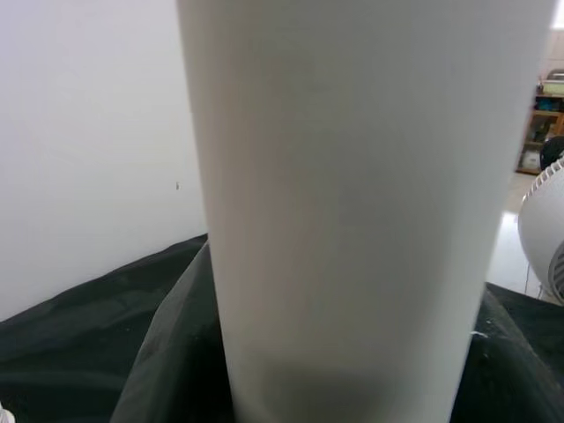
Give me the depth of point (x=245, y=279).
62 mm.
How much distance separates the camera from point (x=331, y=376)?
64 mm.
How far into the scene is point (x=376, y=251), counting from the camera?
55 mm.
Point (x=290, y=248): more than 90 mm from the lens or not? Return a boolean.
False
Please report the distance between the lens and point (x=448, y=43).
46 mm.
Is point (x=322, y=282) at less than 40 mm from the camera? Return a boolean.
False
